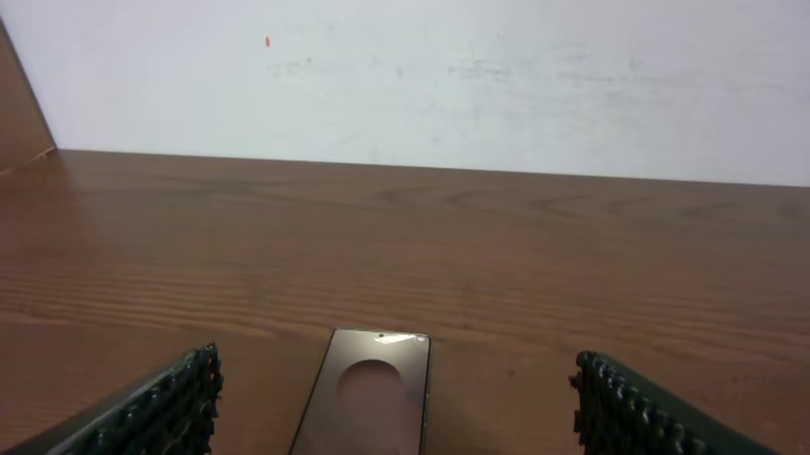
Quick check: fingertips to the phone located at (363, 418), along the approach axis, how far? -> ~4.2 in
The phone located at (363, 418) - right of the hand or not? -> No
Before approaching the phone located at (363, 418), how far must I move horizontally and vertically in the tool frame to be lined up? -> Left 1.1 in; down 5.8 in
